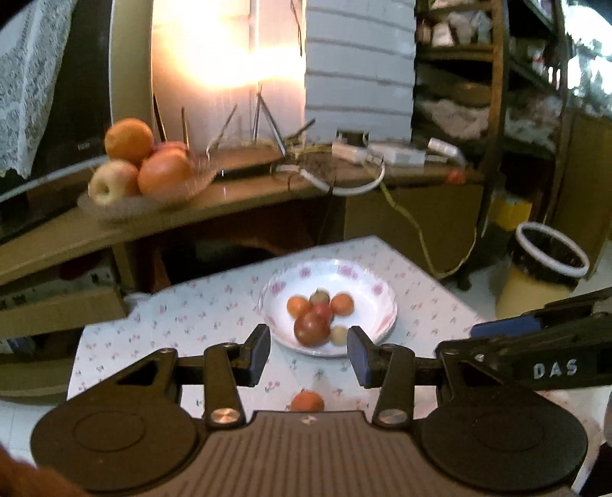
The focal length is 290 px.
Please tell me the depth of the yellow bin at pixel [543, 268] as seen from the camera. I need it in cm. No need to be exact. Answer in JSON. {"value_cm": 52}
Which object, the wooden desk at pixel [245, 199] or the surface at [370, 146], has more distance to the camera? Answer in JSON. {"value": "surface at [370, 146]"}
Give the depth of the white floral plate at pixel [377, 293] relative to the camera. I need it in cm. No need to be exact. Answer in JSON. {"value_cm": 39}
